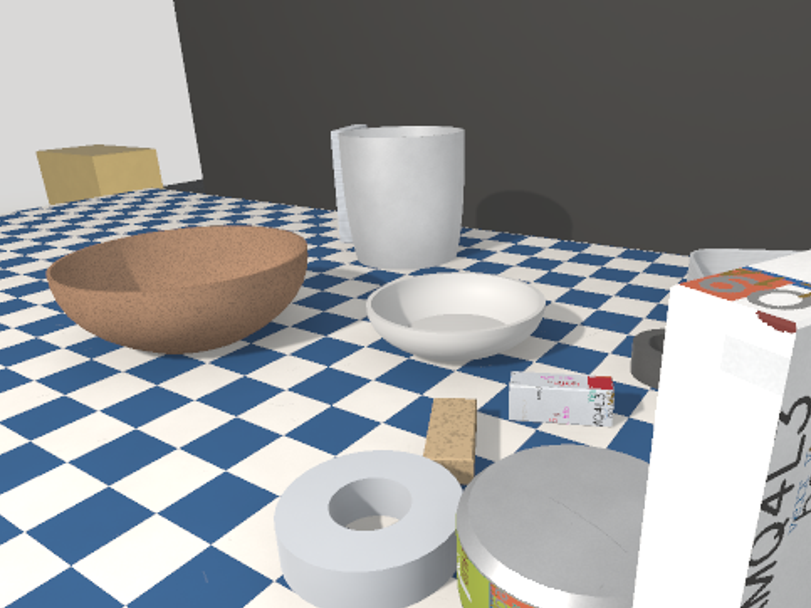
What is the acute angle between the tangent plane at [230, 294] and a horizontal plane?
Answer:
84 deg
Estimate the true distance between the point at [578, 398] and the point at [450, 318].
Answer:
15.4 cm
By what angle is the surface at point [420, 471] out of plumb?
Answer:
90 deg
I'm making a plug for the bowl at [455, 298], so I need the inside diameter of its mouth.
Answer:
11.1 cm
